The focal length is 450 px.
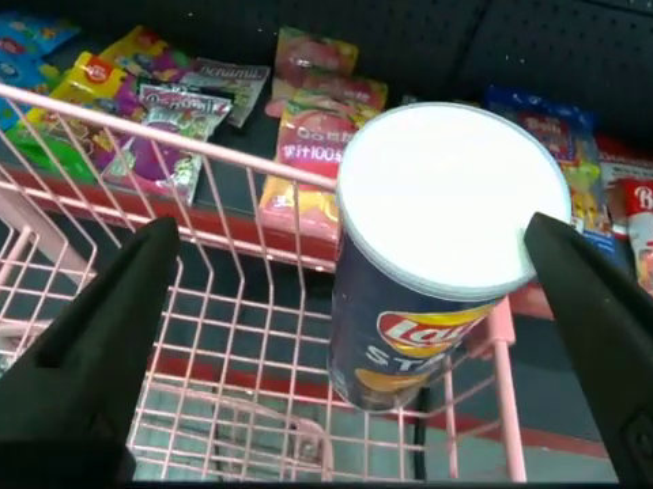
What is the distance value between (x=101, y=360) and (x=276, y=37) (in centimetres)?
60.6

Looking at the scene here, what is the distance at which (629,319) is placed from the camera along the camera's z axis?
9.2 centimetres

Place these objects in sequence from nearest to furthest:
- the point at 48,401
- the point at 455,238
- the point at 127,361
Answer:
the point at 48,401
the point at 127,361
the point at 455,238

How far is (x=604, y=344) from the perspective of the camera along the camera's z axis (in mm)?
94

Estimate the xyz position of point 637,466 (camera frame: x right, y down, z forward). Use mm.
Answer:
(59, 42, 83)

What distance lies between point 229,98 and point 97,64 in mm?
165

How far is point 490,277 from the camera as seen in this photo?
0.419ft

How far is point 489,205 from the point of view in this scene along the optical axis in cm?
13.9

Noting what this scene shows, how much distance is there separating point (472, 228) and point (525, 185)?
26mm

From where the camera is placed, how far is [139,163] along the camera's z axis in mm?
469

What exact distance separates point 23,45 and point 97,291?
596mm

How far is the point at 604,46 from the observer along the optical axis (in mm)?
562

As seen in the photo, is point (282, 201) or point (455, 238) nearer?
point (455, 238)

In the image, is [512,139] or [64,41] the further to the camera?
[64,41]

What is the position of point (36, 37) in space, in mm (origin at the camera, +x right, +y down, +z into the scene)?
(-364, -260, 550)

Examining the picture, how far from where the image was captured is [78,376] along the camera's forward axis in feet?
0.26

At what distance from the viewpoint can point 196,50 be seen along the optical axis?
24.74 inches
